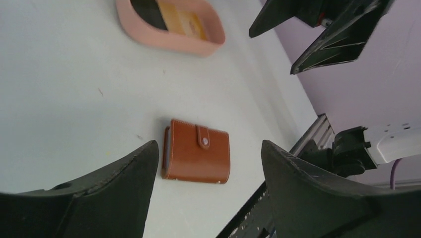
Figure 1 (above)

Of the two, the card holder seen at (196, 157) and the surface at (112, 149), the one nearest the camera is the surface at (112, 149).
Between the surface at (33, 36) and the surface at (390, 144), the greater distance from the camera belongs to the surface at (390, 144).
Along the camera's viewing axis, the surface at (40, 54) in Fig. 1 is 22.4 cm out.
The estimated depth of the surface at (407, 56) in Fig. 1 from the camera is 58.4 cm.
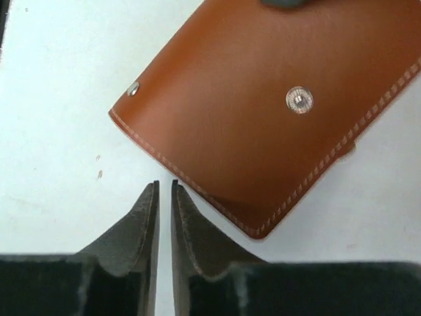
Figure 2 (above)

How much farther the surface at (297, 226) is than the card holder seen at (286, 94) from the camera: 7.5 cm.
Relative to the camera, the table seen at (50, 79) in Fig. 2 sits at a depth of 14.3 cm.
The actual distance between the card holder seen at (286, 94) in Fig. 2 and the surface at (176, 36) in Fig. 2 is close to 4.8 cm.
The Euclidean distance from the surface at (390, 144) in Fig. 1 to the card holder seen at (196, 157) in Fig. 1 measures 36.3 cm.
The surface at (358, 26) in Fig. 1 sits 22.4 cm from the camera.
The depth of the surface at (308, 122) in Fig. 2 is 12.9 cm.
